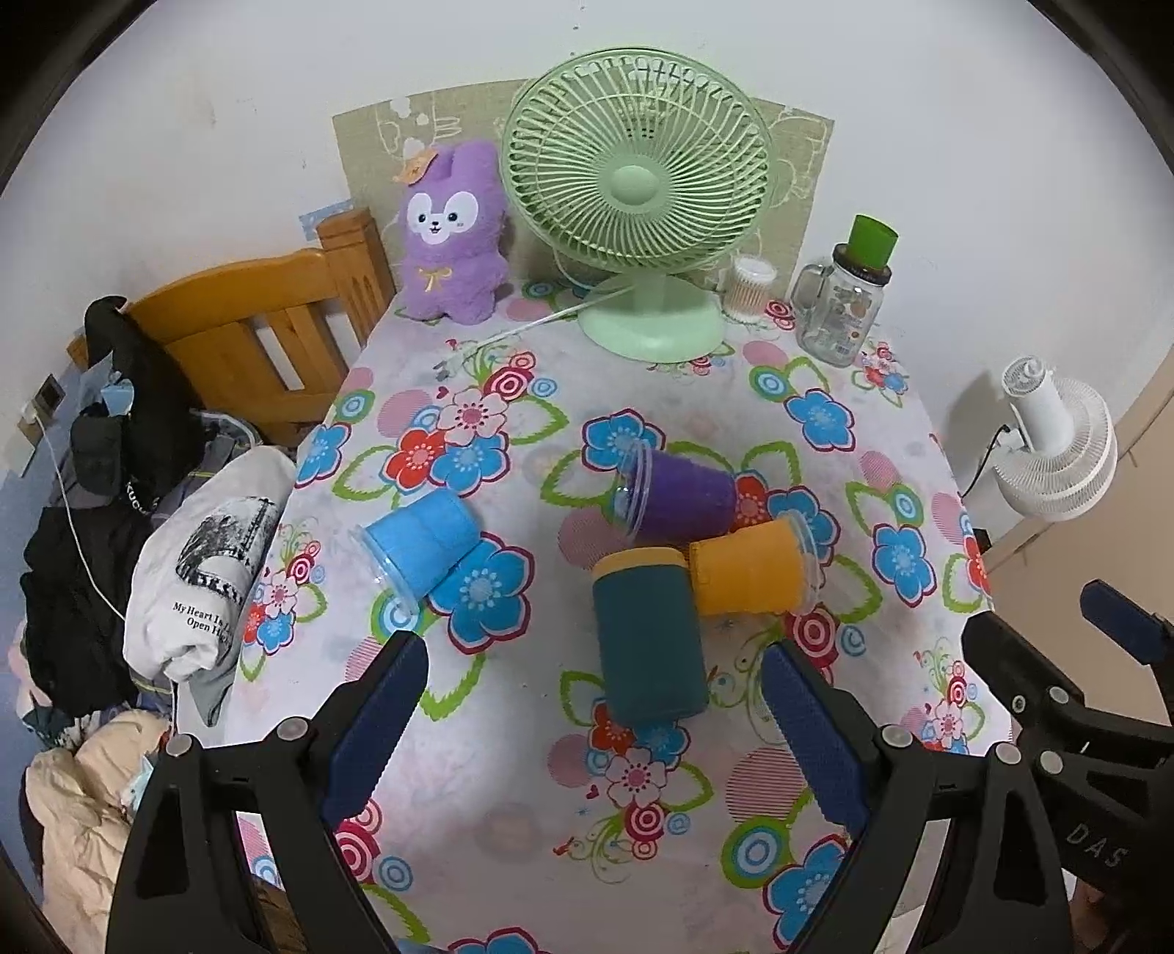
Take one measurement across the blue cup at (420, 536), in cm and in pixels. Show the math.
Physical size ~ 5.8 cm
Edge pixels: (402, 507), (444, 576)
Size in pixels = sqrt((444 - 402)**2 + (576 - 507)**2) = 81 px
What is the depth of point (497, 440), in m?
0.411
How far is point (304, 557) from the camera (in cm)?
34.2
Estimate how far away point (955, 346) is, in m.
0.560
